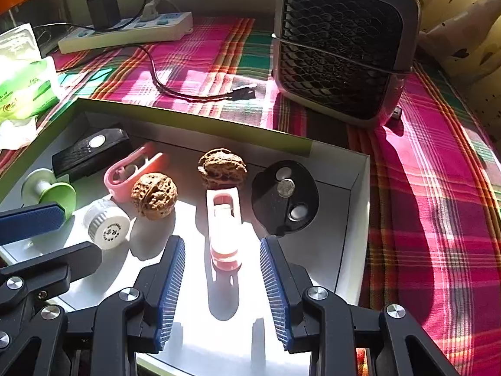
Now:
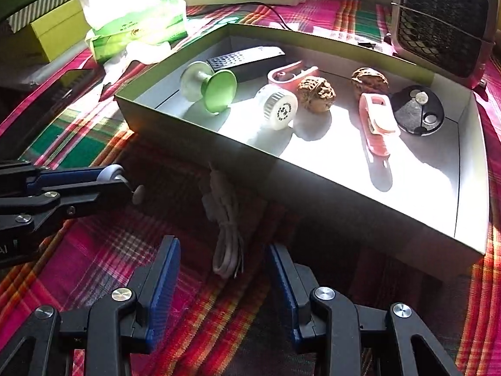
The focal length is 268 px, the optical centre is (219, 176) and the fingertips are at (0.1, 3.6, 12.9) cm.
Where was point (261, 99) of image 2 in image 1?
[86, 221]
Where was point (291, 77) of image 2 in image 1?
[131, 173]
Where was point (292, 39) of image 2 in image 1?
[142, 114]
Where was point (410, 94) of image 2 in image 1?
[276, 176]
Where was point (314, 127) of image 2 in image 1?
[153, 239]
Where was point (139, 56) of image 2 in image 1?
[8, 142]
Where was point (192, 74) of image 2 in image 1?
[31, 187]
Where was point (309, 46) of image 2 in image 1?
[161, 121]
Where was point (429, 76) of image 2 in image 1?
[304, 145]
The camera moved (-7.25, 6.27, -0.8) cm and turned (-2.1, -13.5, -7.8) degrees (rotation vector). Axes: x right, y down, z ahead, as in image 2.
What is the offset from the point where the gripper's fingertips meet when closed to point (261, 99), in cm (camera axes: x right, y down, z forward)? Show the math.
Match in image 1: (86, 221)
Lens distortion: too large to triangulate
Estimated depth ≈ 16.4 cm
Right of the camera ≈ 2.7 cm
Down from the camera ≈ -4.9 cm
Offset = (right, down, depth) - fingertips = (2.7, -4.9, 16.4) - (0.1, 3.6, 12.9) = (2.6, -8.5, 3.5) cm
Is that point where the fingertips would close? no
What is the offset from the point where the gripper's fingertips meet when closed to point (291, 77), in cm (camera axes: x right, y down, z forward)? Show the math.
Match in image 1: (131, 173)
Lens distortion: too large to triangulate
Estimated depth ≈ 19.5 cm
Right of the camera ≈ 5.7 cm
Down from the camera ≈ -7.8 cm
Offset = (right, down, depth) - fingertips = (5.7, -7.8, 19.5) - (0.1, 3.6, 12.9) = (5.6, -11.4, 6.6) cm
Is that point where the fingertips would close? no
